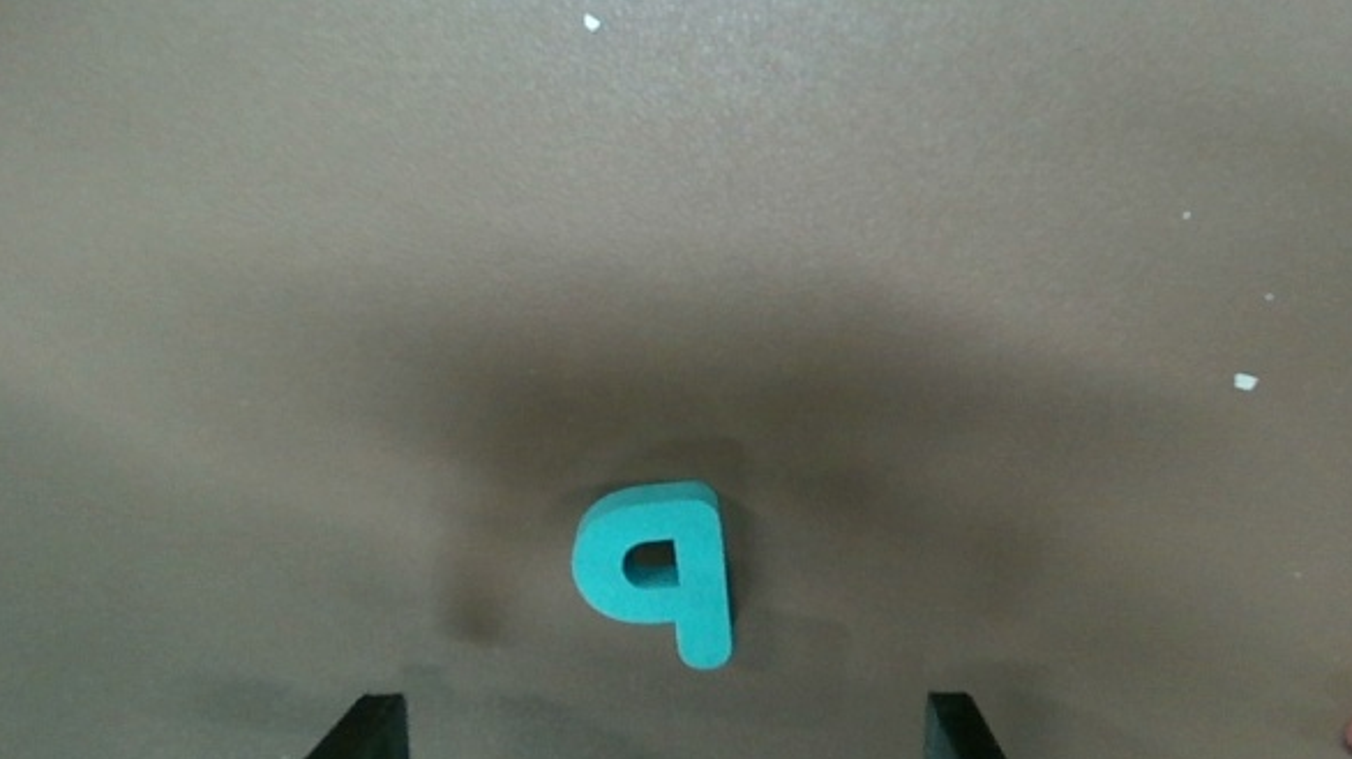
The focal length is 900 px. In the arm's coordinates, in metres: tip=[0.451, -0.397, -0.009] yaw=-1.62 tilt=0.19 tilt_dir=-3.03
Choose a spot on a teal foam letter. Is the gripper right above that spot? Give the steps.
Teal foam letter: pixel (684, 596)
Going straight down, the gripper lands at: (668, 714)
Error right in the picture ~ 0.004 m
Error up in the picture ~ 0.028 m
Picture right, in the arm's axes = (cos(yaw), sin(yaw)) = (cos(-1.62), sin(-1.62)) = (-0.049, -0.999)
Picture up, in the arm's axes = (-sin(yaw), cos(yaw)) = (0.999, -0.049)
Move = error right * picture right + error up * picture up = 0.004 * (-0.049, -0.999) + 0.028 * (0.999, -0.049) = (0.028, -0.005) m
New position = tip + move = (0.451, -0.397) + (0.028, -0.005) = (0.479, -0.402) m
Distance to move = sqrt(0.028**2 + (-0.005)**2) = 0.028 m
Lined up (within 0.02 m)? 0.028 >= 0.02, so no
